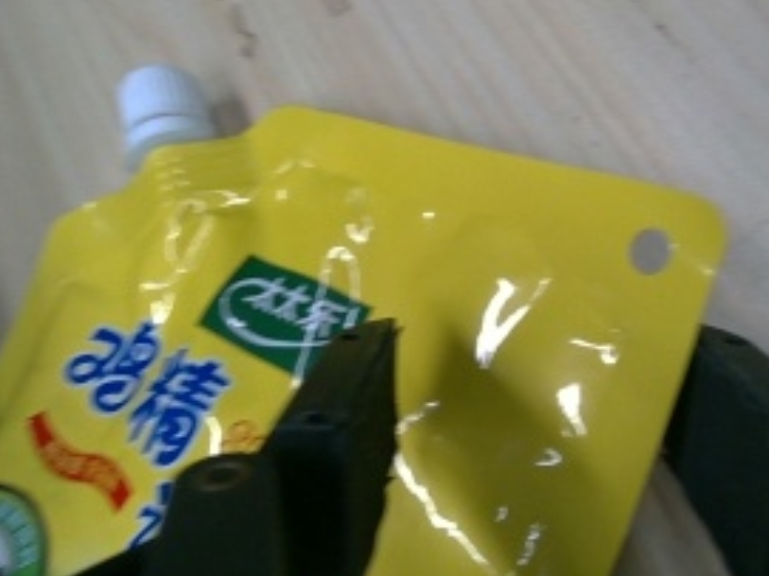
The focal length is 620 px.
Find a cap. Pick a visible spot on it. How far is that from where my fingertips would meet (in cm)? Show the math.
Where the fingertips would meet: at (521, 368), depth ≈ 11.2 cm
Cap: at (163, 106), depth ≈ 14.0 cm
Ahead = object depth - fingertip depth = 14.0 - 11.2 = 2.8 cm
Right of the fingertips ≈ -8.0 cm
Down from the fingertips ≈ -5.8 cm
Total distance = sqrt(ahead^2 + right^2 + down^2) = sqrt(2.8^2 + (-8.0)^2 + (-5.8)^2) = 10.3 cm
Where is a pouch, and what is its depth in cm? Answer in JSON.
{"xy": [512, 251], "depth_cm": 10.1}
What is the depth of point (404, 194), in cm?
12.6
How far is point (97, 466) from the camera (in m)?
0.127
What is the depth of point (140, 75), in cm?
14.3
